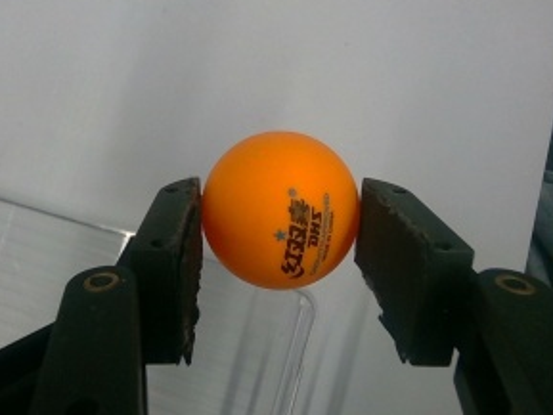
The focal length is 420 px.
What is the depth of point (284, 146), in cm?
8.6
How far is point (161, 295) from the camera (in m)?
0.071
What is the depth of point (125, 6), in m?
0.295
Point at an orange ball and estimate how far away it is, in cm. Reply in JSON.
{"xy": [280, 192], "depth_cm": 7.9}
